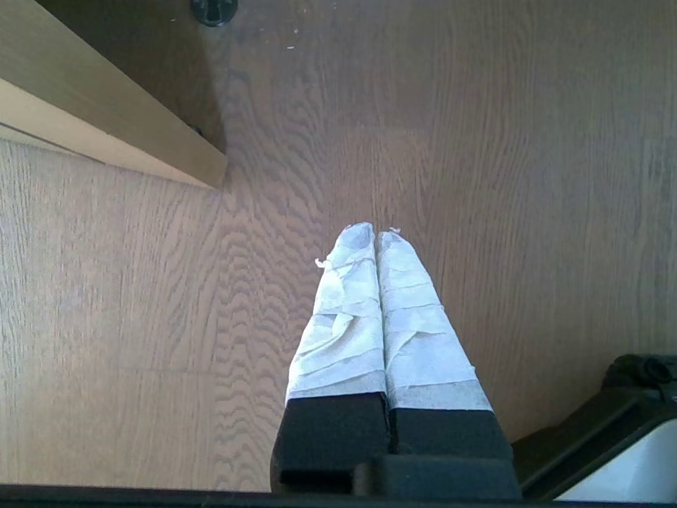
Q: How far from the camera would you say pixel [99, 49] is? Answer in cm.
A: 60.0 centimetres.
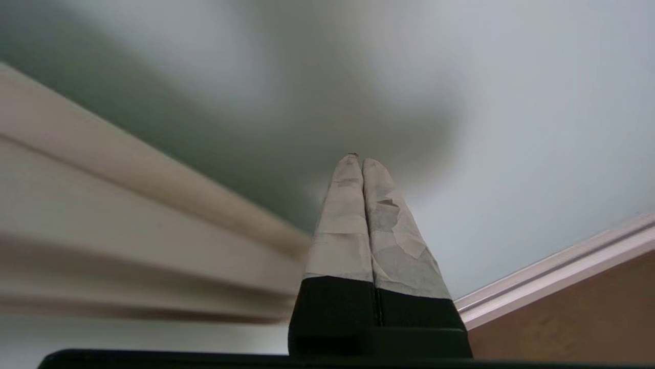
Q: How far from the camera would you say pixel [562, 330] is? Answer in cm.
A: 63.8 centimetres.
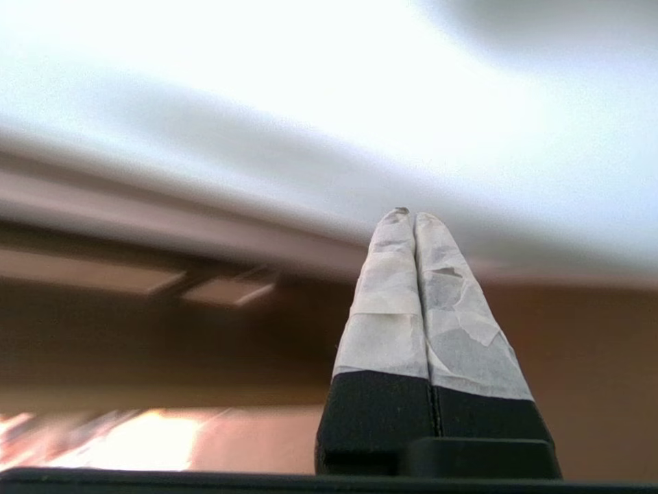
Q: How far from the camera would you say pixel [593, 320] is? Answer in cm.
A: 70.6 centimetres.
